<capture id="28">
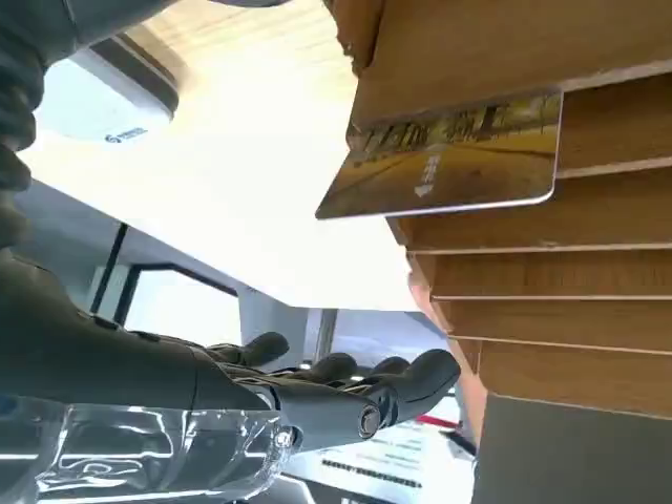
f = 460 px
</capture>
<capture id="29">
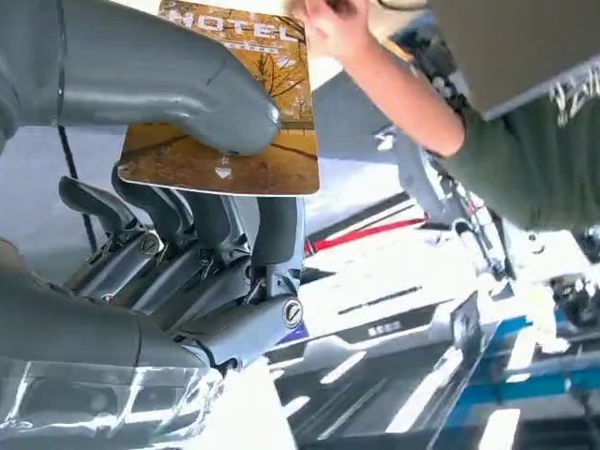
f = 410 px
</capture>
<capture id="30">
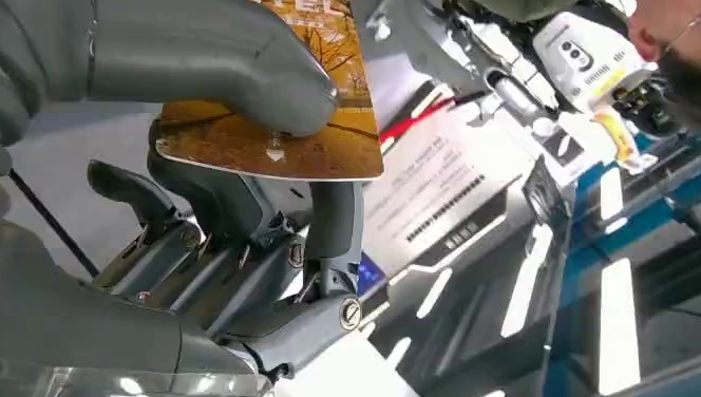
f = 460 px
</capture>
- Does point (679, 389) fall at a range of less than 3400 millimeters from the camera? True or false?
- True.
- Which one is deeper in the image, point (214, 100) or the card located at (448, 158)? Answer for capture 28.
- It would be point (214, 100).
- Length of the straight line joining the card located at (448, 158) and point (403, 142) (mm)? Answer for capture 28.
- Close to 17 millimeters.
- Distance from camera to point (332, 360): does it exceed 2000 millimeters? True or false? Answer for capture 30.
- True.
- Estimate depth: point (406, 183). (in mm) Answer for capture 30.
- The depth is 6645 millimeters.
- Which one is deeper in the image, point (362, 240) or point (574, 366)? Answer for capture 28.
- Probably point (362, 240).
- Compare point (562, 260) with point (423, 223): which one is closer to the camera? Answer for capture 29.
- Pretty sure it's point (562, 260).
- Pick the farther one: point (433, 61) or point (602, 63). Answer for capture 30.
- Point (433, 61) is further.
